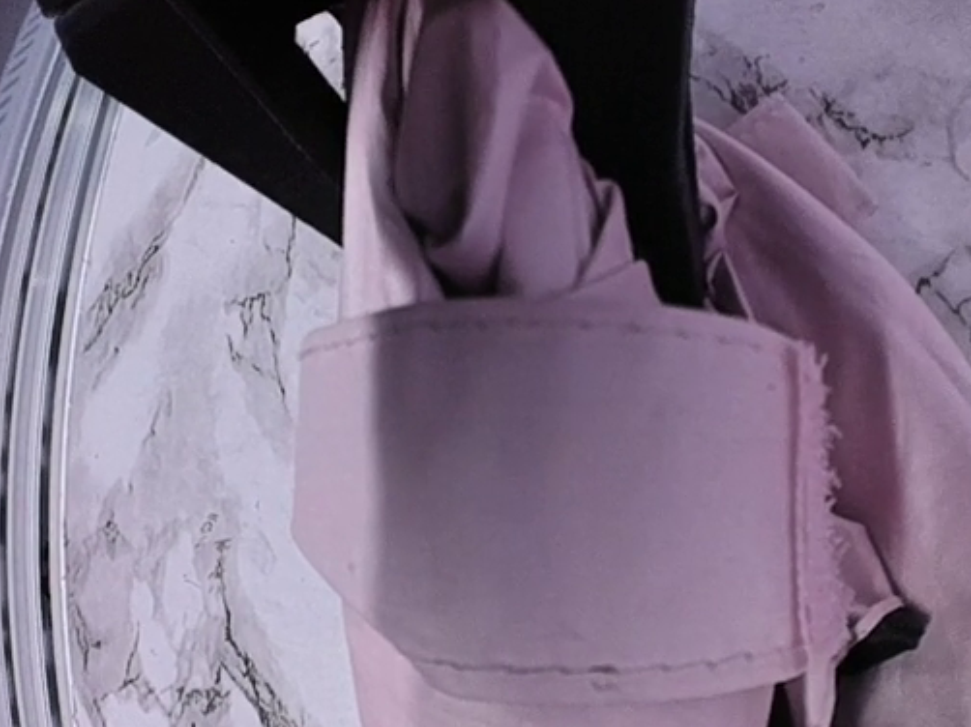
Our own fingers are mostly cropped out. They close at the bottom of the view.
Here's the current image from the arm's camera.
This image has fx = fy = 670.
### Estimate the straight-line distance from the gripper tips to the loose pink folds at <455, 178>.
79 mm

